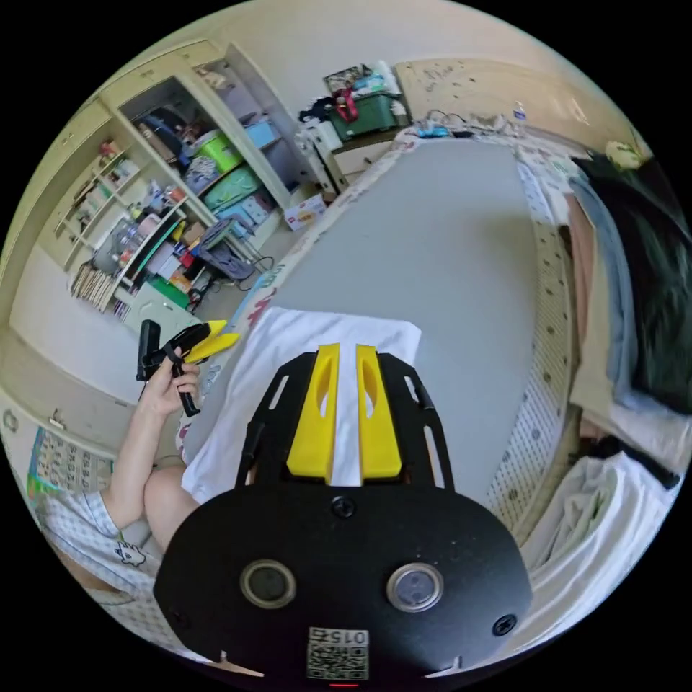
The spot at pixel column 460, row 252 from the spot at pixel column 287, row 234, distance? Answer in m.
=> about 2.629 metres
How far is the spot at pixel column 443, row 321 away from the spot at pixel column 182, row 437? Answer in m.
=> about 0.801 metres
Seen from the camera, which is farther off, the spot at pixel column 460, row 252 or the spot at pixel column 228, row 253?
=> the spot at pixel column 228, row 253
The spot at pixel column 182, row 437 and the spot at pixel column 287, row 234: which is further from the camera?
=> the spot at pixel column 287, row 234
